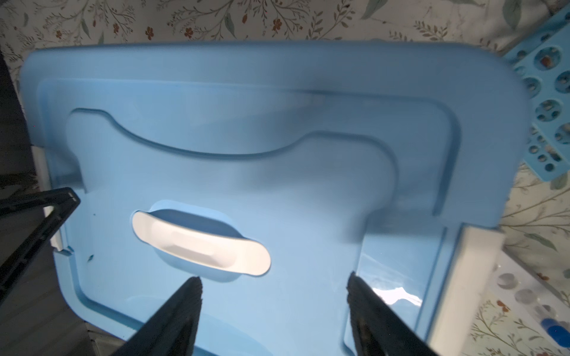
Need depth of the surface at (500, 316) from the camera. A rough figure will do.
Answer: Looks like 26 cm.
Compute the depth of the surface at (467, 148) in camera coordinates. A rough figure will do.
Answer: That's 9 cm.
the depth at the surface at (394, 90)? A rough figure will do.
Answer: About 9 cm.
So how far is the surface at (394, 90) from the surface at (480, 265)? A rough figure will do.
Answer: Close to 9 cm.
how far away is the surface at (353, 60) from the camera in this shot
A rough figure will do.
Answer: Maybe 9 cm.
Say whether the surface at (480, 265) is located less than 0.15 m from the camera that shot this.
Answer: yes
